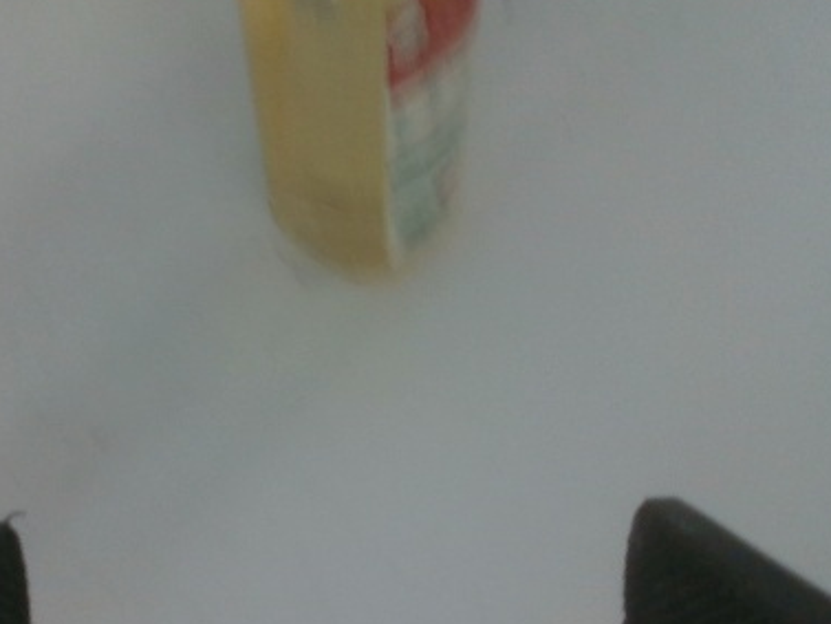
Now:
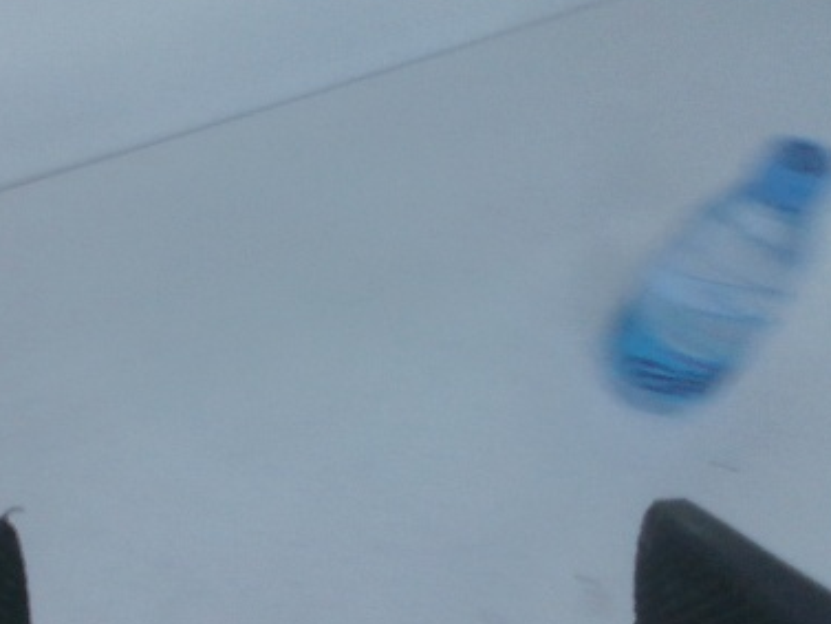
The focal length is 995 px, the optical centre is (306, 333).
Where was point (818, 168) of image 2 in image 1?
out of view
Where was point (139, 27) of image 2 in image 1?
out of view
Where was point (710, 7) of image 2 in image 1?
out of view
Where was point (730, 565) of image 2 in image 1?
on the gripper
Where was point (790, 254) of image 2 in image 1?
out of view
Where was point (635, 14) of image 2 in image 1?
out of view
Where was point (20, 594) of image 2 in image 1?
on the gripper
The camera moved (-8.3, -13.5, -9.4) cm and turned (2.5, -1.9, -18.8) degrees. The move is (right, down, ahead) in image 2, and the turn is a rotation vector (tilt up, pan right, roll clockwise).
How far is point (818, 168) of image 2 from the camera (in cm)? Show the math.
Match in image 1: out of view, so can't triangulate
Depth ≈ 41.3 cm
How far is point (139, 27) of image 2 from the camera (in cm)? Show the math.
Match in image 1: out of view, so can't triangulate
Depth ≈ 54.9 cm
